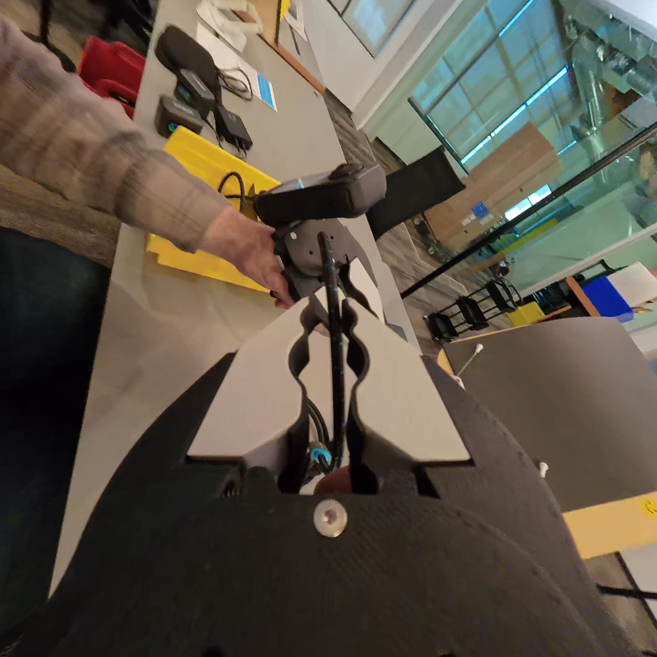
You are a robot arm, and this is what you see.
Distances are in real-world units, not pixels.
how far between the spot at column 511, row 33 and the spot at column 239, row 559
6.47 meters
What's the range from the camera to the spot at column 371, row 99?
4.44 meters
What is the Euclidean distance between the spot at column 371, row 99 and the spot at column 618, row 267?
4.46 meters
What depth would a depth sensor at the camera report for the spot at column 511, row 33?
4.02 meters
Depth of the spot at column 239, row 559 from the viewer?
0.04 meters
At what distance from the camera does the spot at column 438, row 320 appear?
2.74 meters
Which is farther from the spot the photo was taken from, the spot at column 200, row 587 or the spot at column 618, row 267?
the spot at column 618, row 267
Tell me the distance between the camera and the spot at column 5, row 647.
0.25 meters
